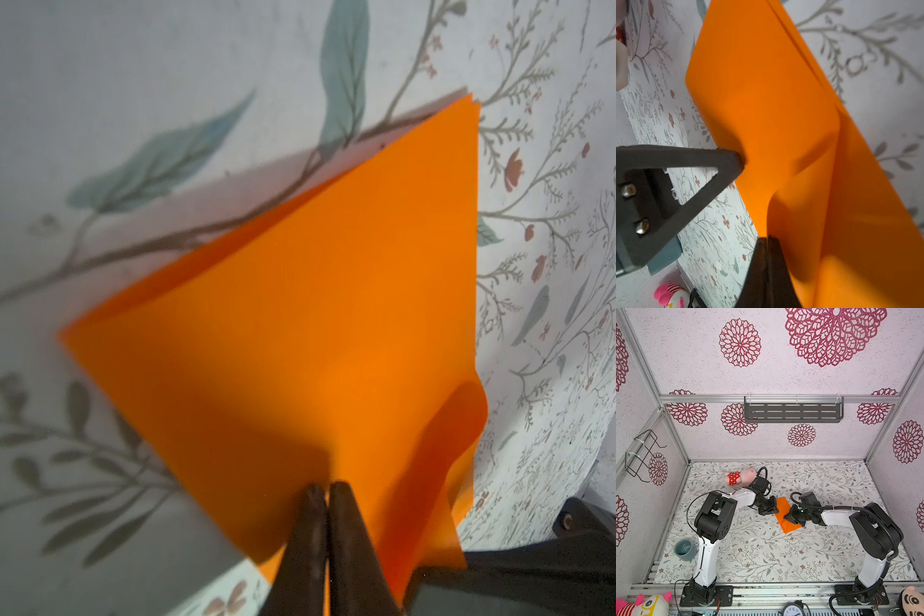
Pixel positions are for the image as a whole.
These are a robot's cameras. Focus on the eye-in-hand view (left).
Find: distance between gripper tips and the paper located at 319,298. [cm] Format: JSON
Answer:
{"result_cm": 5.6}
